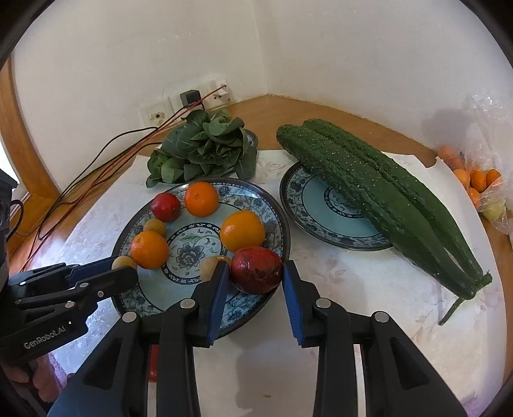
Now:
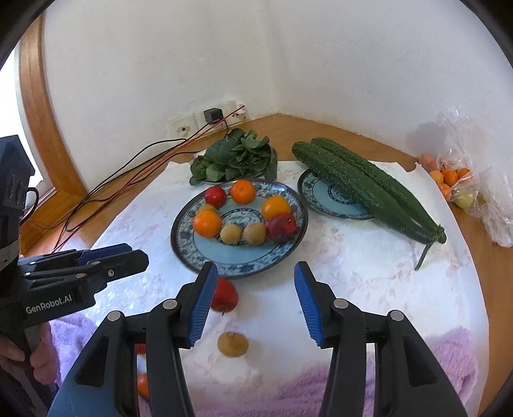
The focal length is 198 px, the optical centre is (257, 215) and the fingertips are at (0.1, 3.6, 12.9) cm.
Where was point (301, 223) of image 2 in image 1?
[279, 255]
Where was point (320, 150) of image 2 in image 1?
[314, 136]
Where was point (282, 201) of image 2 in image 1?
[252, 217]
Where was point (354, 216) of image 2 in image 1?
[362, 240]
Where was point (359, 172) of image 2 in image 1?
[373, 173]
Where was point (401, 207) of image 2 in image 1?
[434, 233]
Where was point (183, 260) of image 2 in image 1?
[119, 302]
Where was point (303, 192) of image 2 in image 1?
[288, 199]
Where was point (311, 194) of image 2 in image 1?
[300, 201]
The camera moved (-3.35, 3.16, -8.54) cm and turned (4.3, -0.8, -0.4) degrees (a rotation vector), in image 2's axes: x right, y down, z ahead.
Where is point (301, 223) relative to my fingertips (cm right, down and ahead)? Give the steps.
In image 1: (279, 255)
Lens distortion: small
With the camera's turn undone = (279, 255) rotated by (-4.3, 0.8, 0.4) degrees = (282, 271)
Shift in y = 271 - 223 = 48 px
Pixels from centre = 271 - 215 = 56 px
Depth = (focal length · move down - pixels from centre · move ahead) / shift = (198 · 3.16 - 56 · (-8.54)) / 48 = (625.68 - (-478.24)) / 48 = 1103.92 / 48 = 23.0 cm
Right of the camera = (x - centre x) · depth / focal length = (301 - 257) · 23.0 / 198 = 5.1 cm
Down from the camera = (y - centre y) · depth / focal length = (223 - 215) · 23.0 / 198 = 0.9 cm
Offset = (right, down, depth) - fingertips = (5.1, 0.9, 23.0) - (0.1, 3.6, 12.9) = (5.0, -2.7, 10.1) cm
Between the fingers? no
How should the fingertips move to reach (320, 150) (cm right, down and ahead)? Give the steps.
In image 1: (314, 136)
Lens distortion: small
With the camera's turn undone = (314, 136) rotated by (-4.3, 0.8, 0.4) degrees = (316, 153)
Shift in x = 316 - 320 = -4 px, too small to triangulate
Estimated depth ≈ 28.0 cm
Right of the camera ≈ 9.6 cm
Down from the camera ≈ -9.9 cm
Offset = (right, down, depth) - fingertips = (9.6, -9.9, 28.0) - (0.1, 3.6, 12.9) = (9.5, -13.5, 15.1) cm
Between the fingers? no
